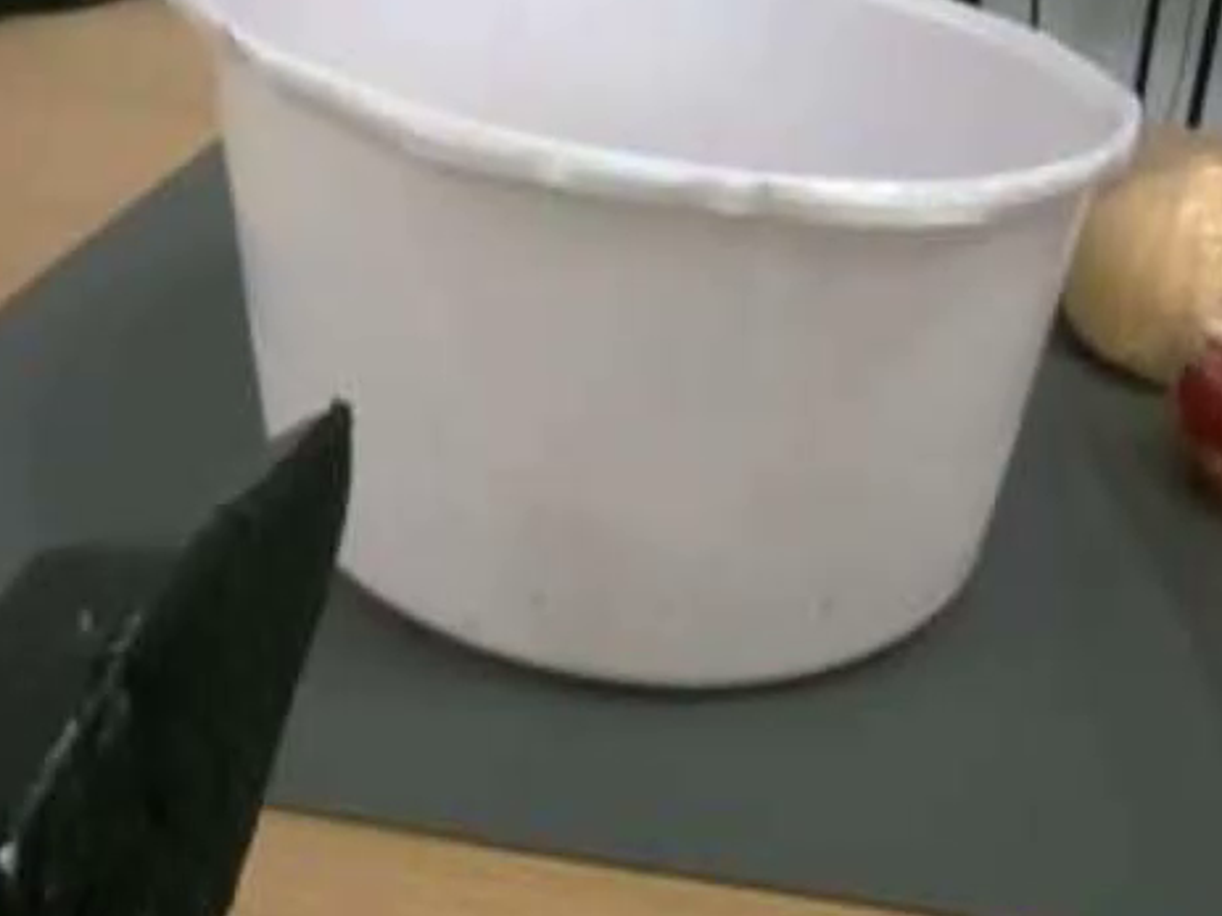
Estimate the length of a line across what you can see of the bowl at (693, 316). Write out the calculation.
True size: about 16.9 cm
Endpoints: (236, 225), (1033, 385)
Size in pixels = sqrt((1033 - 236)^2 + (385 - 225)^2) = 813 px
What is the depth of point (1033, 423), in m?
0.396
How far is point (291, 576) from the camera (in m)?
0.116
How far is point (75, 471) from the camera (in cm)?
30.6
